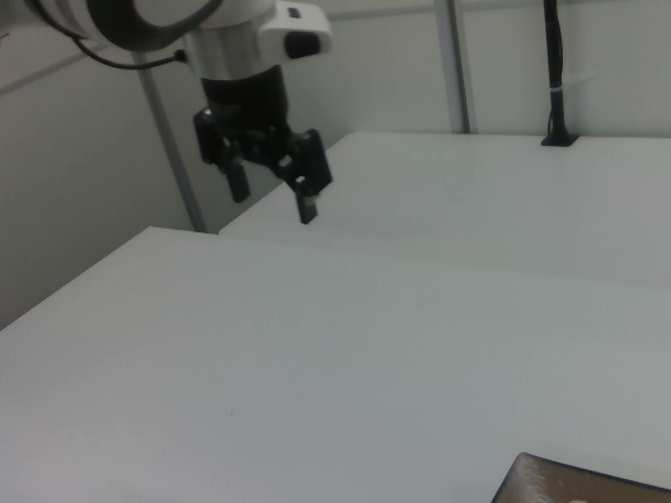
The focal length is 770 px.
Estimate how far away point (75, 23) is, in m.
0.591
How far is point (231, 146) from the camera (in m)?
0.770
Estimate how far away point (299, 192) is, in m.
0.771
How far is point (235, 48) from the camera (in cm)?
66.5
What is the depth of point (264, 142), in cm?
75.2
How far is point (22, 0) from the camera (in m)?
0.615
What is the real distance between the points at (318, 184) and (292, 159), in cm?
4.5
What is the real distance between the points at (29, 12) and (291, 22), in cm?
21.2
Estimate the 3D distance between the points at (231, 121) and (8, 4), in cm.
20.0
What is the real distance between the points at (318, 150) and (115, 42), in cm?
21.9
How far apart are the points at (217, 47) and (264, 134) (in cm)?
10.3
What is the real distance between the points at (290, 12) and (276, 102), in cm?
8.1
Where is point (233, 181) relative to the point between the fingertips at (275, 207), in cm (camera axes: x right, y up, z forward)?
-4.4, 2.8, -0.5
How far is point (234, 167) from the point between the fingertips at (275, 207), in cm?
6.0
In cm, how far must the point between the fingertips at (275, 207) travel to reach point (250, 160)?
6.5
